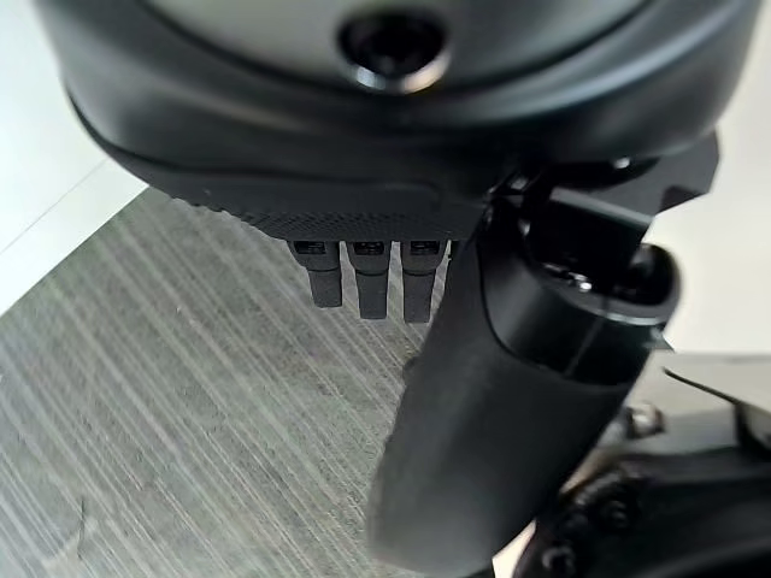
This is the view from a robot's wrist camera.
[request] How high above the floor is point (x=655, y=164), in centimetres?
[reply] 51.1cm
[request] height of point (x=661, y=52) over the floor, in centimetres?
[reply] 52.8cm
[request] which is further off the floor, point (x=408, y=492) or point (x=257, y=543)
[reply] point (x=408, y=492)
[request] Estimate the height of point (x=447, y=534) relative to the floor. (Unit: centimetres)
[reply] 47.0cm
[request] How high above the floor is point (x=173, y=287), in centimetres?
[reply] 0.0cm
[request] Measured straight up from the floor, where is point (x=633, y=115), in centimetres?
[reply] 52.1cm
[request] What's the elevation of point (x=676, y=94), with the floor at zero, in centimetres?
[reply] 52.3cm
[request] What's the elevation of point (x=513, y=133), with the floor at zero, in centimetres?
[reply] 52.0cm
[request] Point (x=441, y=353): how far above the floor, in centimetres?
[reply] 49.0cm
